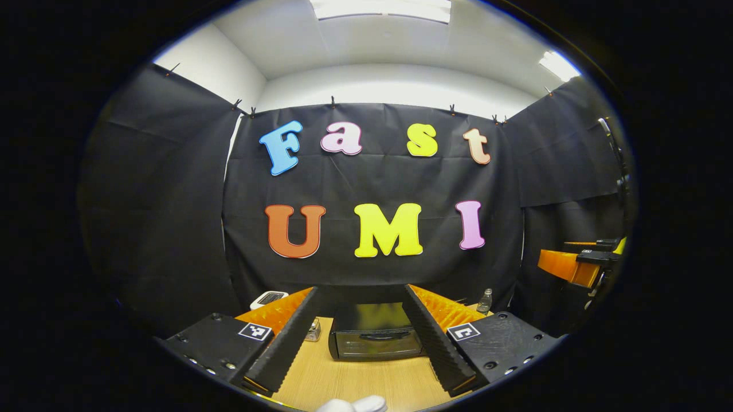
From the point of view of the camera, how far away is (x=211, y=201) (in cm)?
66.2

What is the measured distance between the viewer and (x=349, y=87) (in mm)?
1032

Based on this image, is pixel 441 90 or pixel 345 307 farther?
pixel 441 90

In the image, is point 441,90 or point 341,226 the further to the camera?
point 441,90

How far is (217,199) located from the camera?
70.4cm

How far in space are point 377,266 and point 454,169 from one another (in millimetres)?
711

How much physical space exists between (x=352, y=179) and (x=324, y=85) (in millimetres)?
883

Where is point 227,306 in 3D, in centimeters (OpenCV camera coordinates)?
(-73.0, 59.5, 59.8)

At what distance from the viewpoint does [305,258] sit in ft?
2.640

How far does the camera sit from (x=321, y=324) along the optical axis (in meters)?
0.641

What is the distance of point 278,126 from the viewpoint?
92.4 centimetres

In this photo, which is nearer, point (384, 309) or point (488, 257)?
point (384, 309)

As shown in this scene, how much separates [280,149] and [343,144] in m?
0.354

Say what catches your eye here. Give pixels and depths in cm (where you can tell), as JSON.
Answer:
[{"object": "closed electric oven", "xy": [375, 338], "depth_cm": 35.5}, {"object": "worktop", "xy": [355, 381]}, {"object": "small glass jar", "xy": [313, 330]}]

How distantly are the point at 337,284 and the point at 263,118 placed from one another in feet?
3.929

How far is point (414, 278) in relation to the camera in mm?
797

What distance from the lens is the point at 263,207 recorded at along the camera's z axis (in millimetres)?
839

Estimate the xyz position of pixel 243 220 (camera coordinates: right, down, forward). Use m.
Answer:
(-0.628, 0.080, 0.783)
